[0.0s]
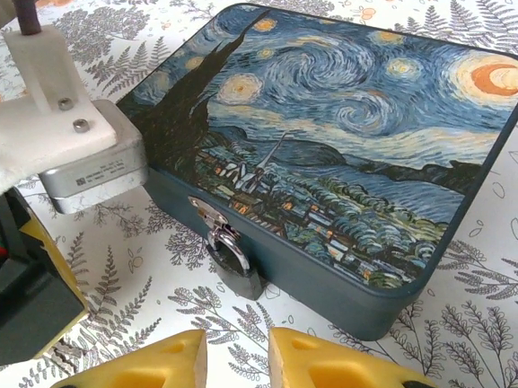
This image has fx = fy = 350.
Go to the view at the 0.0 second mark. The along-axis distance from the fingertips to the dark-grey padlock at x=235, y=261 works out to 78 millimetres.
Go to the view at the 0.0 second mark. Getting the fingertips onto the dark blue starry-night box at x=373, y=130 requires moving 58 millimetres to the right, 40 millimetres up and 76 millimetres forward.
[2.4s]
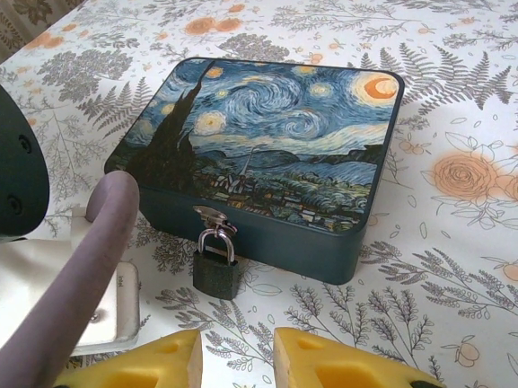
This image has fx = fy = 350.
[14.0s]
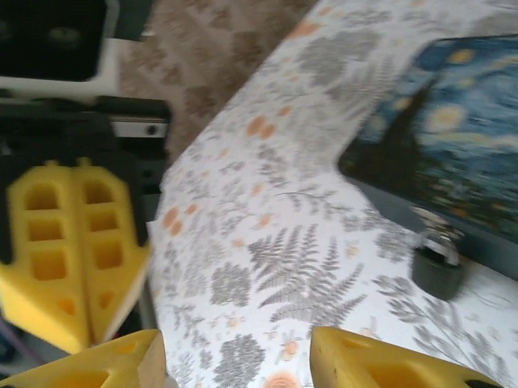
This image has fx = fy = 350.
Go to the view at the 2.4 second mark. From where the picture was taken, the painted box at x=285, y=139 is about 214 millimetres away.
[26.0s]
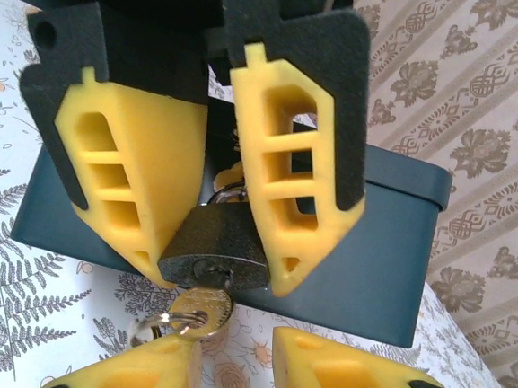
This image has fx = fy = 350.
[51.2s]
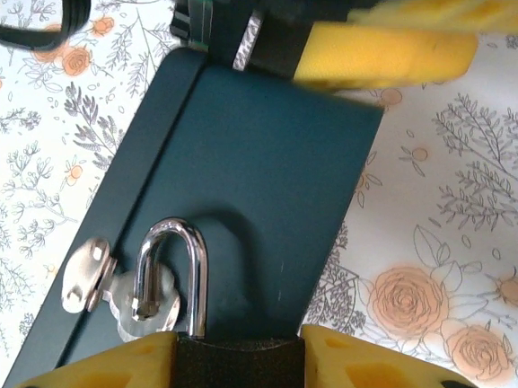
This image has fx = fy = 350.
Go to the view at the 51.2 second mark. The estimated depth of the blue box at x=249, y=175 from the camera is 106 millimetres.
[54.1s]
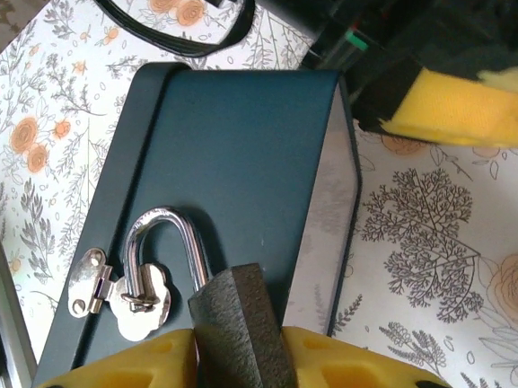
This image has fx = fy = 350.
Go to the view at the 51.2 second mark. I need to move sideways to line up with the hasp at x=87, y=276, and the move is 45 millimetres to the left.
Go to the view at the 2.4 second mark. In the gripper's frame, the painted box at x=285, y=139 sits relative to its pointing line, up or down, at 20 millimetres up.
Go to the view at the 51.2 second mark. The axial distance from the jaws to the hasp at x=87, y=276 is 19 millimetres.
